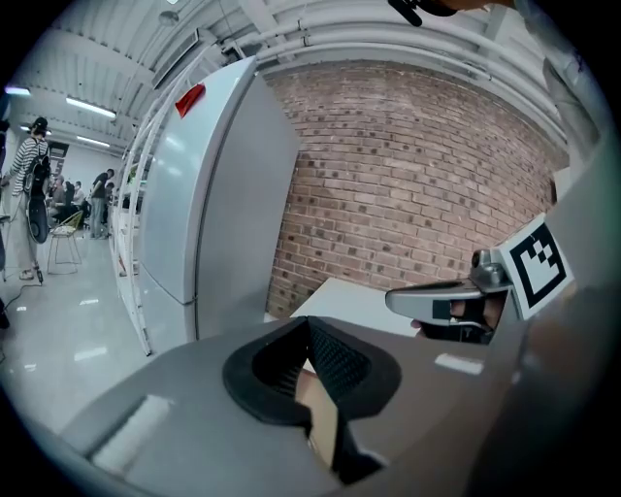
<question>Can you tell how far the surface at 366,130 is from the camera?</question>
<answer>Roughly 73.0 centimeters.</answer>
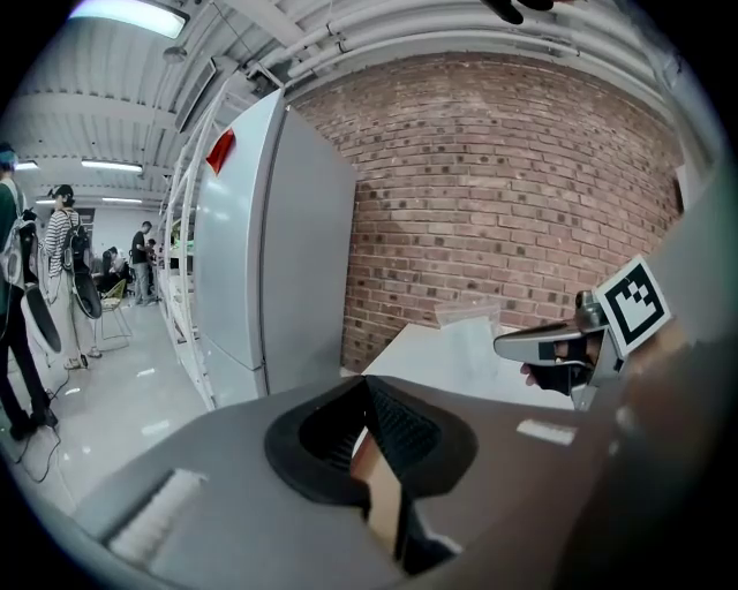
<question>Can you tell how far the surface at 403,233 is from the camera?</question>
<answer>Roughly 80.7 centimeters.</answer>
